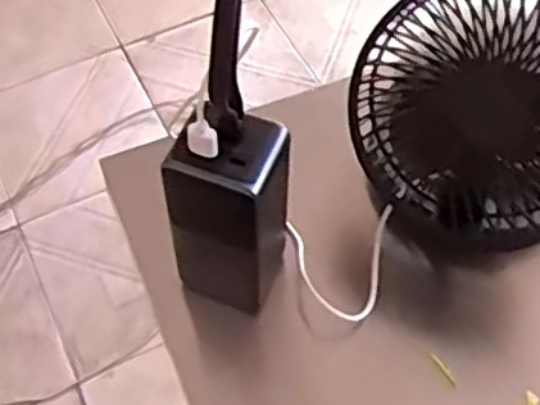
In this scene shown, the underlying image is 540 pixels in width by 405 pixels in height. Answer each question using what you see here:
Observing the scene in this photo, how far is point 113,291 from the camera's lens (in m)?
1.272

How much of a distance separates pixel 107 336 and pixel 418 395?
83.7cm

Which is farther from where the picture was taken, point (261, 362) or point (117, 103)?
point (117, 103)

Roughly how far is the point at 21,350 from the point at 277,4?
88.6 cm

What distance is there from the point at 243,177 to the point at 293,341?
152 mm

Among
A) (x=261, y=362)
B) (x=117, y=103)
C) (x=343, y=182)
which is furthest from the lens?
(x=117, y=103)

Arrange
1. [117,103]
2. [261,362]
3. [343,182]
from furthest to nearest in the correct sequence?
[117,103] → [343,182] → [261,362]

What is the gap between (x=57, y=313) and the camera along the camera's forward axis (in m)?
1.253

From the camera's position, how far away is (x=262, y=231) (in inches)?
19.41

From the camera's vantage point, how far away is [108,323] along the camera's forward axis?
1241 mm

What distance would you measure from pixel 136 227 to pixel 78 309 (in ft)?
2.479

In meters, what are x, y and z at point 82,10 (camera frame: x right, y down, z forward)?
(-0.383, -0.391, 1.572)

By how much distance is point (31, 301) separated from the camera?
4.125ft

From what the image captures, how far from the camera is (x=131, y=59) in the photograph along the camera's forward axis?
5.185 ft

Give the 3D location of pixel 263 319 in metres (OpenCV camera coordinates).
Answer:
(-0.005, 0.073, 0.501)

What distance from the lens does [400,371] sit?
1.569ft

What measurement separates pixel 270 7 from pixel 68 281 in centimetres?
74.0

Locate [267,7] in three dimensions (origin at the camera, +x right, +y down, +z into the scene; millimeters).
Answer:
(-7, -409, 1628)

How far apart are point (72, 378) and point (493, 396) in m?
0.852

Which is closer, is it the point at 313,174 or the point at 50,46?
the point at 313,174

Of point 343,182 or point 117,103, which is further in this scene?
point 117,103

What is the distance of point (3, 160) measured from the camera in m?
1.414

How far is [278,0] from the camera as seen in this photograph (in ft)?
5.466
